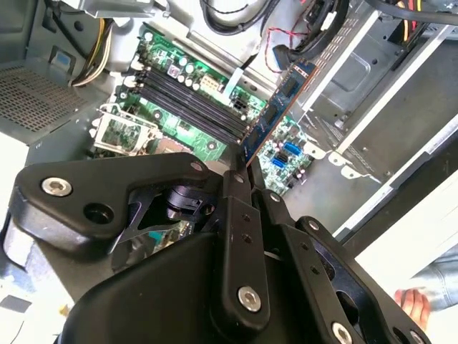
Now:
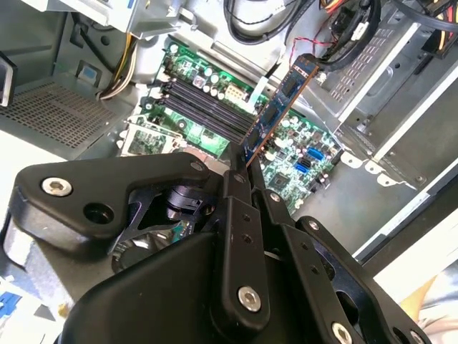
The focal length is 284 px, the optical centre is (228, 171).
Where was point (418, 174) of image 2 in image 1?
[387, 169]
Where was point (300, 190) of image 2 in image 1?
[278, 186]
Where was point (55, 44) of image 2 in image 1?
[26, 26]
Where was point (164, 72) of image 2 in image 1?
[139, 61]
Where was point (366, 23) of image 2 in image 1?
[334, 12]
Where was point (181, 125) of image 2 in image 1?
[156, 115]
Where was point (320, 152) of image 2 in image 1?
[297, 147]
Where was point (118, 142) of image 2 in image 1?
[91, 130]
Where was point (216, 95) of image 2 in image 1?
[191, 86]
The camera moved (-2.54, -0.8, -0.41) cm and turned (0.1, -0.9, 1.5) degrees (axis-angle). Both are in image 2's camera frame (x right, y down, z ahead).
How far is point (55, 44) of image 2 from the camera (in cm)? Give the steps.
Match in image 1: (26, 26)
Lens distortion: small
With the camera's turn undone = (26, 26) rotated by (-0.1, 0.9, -1.5) degrees = (29, 33)
Parallax in x = 29 - 55 = -26 px
Pixels from centre = 29 - 228 = -199 px
Depth = (focal length · move right - pixels from centre · move ahead) / parallax = (284 · (-2.54) - (-199) · (-0.41)) / (-26) = (-721.36 - 81.59) / (-26) = -802.95 / (-26) = 30.9 cm
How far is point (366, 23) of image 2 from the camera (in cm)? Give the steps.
Match in image 1: (334, 12)
Lens distortion: small
With the camera's turn undone = (334, 12) rotated by (-0.1, 0.9, -1.5) degrees = (335, 9)
Parallax in x = 335 - 366 = -31 px
Pixels from centre = 335 - 228 = 107 px
Depth = (focal length · move right - pixels from centre · move ahead) / parallax = (284 · (-2.54) - 107 · (-0.41)) / (-31) = (-721.36 - (-43.87)) / (-31) = -677.49 / (-31) = 21.9 cm
